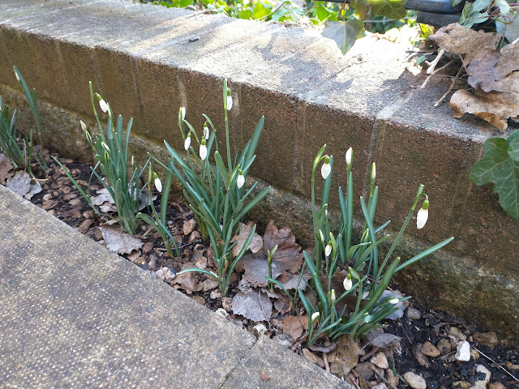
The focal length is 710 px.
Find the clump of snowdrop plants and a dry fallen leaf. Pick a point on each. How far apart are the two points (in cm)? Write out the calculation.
Clump of snowdrop plants: at (216, 186), depth ≈ 80.8 cm
Dry fallen leaf: at (464, 40), depth ≈ 72.5 cm
Offset in the image plane ≈ 30.0 cm
Depth offset = 80.8 - 72.5 = 8.3 cm
Straight-line distance = √(offset in the image plane² + depth offset²) = √(30.0² + 8.3²) = 31.1 cm
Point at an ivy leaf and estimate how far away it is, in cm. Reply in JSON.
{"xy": [344, 33], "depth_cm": 79.2}
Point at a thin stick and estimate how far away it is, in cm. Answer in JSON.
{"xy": [449, 88], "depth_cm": 73.3}
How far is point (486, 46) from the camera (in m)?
0.717
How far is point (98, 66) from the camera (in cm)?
91.8
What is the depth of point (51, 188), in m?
0.996
